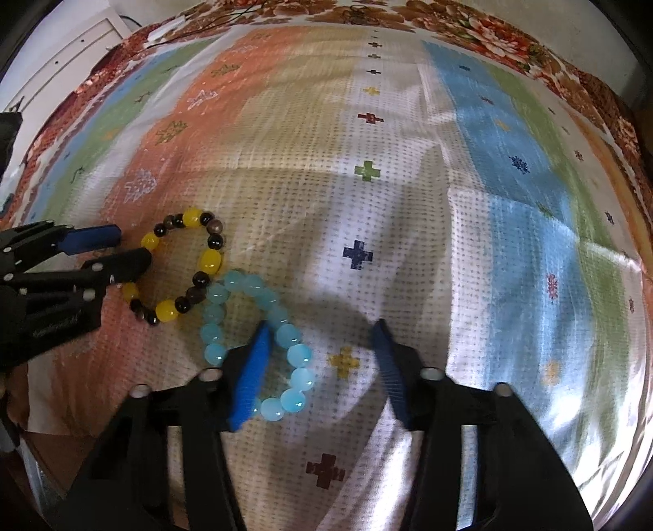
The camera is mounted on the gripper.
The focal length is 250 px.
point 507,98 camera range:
21.8 cm
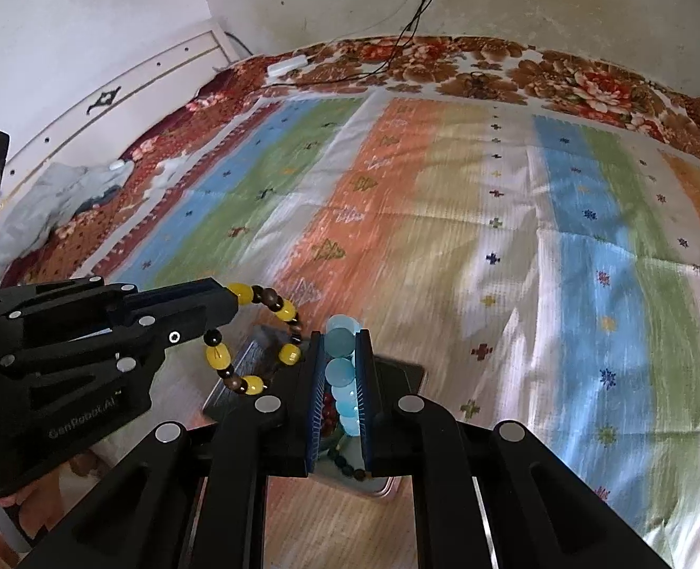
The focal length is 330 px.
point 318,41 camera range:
93.1 cm
